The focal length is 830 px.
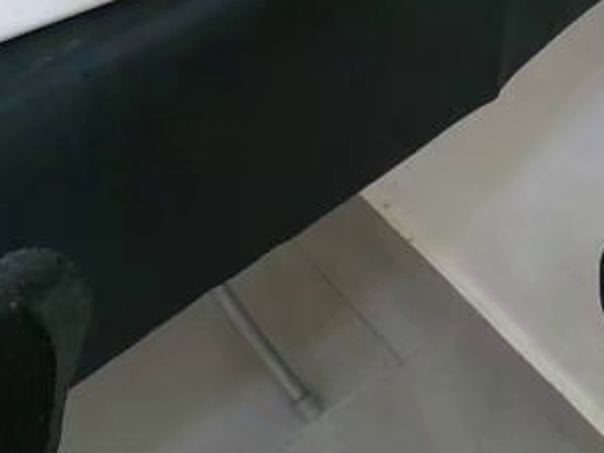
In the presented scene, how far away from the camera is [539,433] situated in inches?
32.80

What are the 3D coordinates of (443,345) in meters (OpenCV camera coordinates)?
(0.147, 0.124, 0.878)

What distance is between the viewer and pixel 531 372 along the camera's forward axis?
855mm

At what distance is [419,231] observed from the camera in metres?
0.868

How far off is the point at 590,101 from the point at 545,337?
1.022ft

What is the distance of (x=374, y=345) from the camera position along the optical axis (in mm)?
882

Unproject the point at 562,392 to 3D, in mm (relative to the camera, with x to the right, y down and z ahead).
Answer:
(252, 161, 820)

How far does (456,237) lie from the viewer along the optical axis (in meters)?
0.820

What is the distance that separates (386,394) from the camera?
2.810 feet

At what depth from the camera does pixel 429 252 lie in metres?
0.868

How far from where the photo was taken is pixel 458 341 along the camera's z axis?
878mm

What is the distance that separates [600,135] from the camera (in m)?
0.557

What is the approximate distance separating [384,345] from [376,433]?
0.091 m

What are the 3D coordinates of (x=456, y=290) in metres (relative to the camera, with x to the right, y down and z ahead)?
(0.166, 0.069, 0.907)
